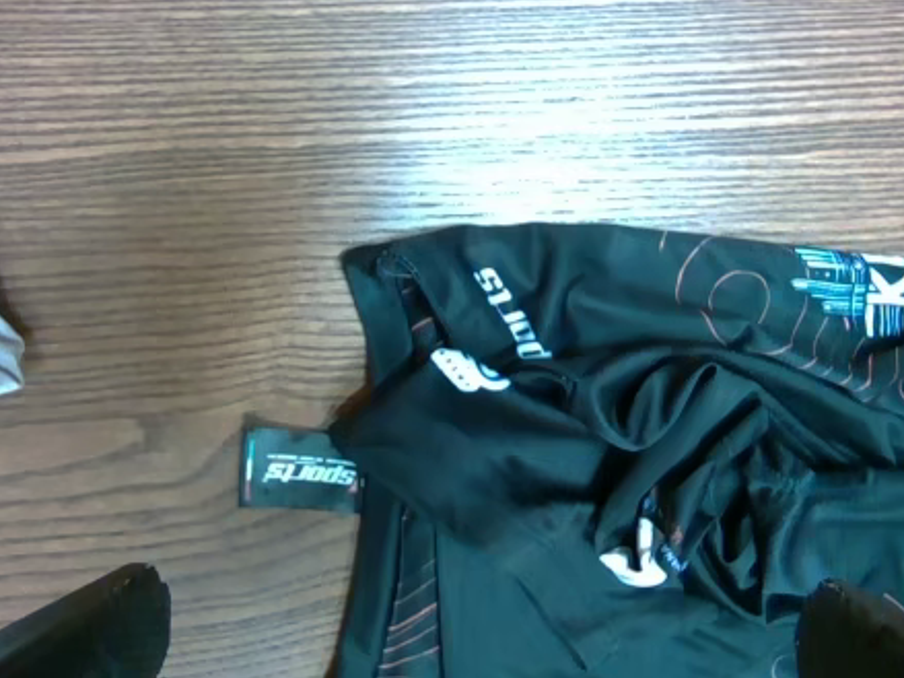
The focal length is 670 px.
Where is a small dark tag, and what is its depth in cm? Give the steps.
Position in the image: (301, 477)
Edges: (244, 466), (357, 473)
Apparent span = √((357 - 244)² + (473 - 466)²) = 113 px
Physical span ≈ 4.1 cm
Depth = focal length · physical span / apparent span = 670 · 4.1 / 113 = 24.3 cm
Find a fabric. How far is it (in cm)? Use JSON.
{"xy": [853, 415], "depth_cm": 25.7}
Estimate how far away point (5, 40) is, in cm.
20.9
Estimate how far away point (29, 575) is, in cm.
23.9
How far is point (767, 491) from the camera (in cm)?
26.3
